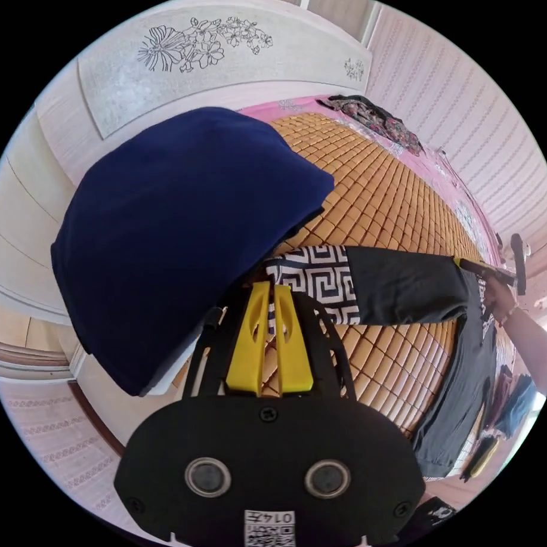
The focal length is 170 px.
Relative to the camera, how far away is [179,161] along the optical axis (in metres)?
0.109

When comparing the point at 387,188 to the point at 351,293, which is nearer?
the point at 351,293

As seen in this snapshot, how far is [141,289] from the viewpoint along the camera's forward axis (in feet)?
0.299

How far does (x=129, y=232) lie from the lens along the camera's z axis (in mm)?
91

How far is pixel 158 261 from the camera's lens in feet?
0.313

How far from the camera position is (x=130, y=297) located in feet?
0.288

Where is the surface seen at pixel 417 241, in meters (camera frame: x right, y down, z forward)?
(0.302, -0.072, 0.272)

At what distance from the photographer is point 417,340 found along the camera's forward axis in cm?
19.3

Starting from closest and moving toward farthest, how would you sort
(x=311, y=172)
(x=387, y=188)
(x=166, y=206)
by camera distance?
(x=166, y=206), (x=311, y=172), (x=387, y=188)

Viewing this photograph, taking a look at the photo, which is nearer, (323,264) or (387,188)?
(323,264)

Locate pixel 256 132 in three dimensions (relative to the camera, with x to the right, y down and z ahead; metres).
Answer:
(-0.017, -0.139, 0.132)

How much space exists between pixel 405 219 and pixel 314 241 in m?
0.250

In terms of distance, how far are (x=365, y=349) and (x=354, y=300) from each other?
2.64 inches

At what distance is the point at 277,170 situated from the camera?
121 millimetres

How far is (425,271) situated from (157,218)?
1.300 ft

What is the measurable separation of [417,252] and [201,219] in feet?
1.221

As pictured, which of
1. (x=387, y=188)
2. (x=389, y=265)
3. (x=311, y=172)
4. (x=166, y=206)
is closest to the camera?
(x=166, y=206)

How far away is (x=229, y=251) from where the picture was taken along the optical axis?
109 mm

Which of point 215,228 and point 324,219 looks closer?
point 215,228

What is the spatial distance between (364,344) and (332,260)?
12.0cm

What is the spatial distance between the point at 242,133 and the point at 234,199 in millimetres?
81

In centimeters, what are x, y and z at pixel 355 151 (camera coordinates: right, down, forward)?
(22.8, -34.4, 36.6)

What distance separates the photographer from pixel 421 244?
0.886 feet
